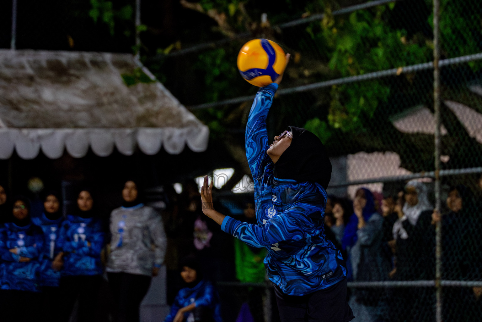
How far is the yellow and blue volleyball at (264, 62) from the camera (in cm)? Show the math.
Edges: (237, 62), (286, 62)
True size ≈ 26.5 cm
Size in the image = 286 − 237 = 49 px
Focal length ≈ 1240 px
Depth = focal length × true size / size in the image = 1240 × 26.5 / 49 = 670.6 cm
